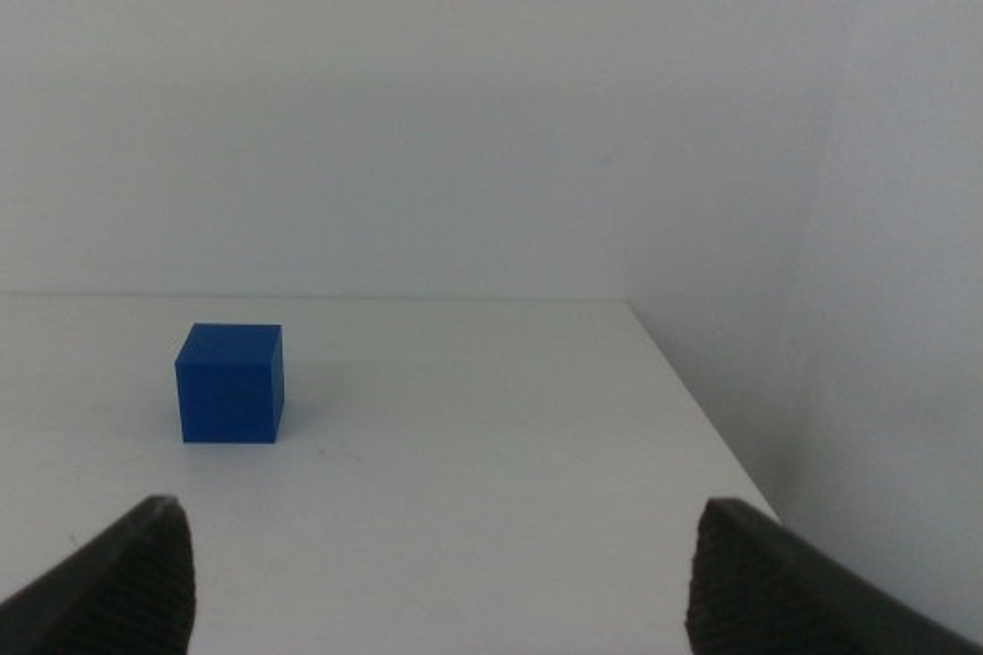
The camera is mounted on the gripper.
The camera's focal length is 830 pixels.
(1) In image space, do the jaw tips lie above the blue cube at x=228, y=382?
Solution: no
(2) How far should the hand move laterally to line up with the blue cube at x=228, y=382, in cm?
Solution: left by 10 centimeters
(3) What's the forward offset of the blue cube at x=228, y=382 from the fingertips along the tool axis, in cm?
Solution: 31 centimeters
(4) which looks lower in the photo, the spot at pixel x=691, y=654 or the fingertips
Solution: the spot at pixel x=691, y=654
